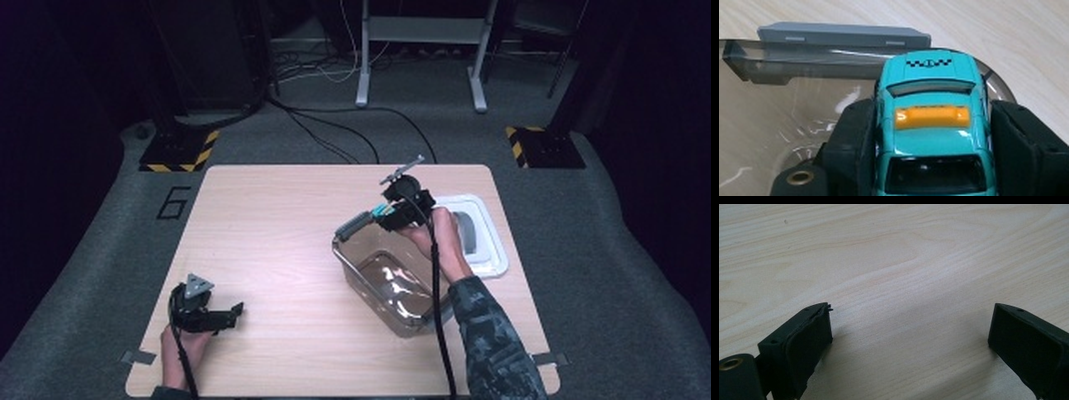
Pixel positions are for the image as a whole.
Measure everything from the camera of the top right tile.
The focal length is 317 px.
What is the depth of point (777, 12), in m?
0.295
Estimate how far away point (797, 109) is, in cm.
20.0
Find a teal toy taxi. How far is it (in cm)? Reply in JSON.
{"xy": [933, 147], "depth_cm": 8.6}
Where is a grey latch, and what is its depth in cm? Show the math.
Location: (844, 35)
Opposite edges: (757, 31), (930, 39)
Apparent span = √((930 − 757)² + (39 − 31)²) = 173 px
Actual span ≈ 8.9 cm
Depth = focal length × actual span ÷ apparent span = 317 × 8.9 ÷ 173 = 16.3 cm
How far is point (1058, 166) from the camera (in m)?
0.069
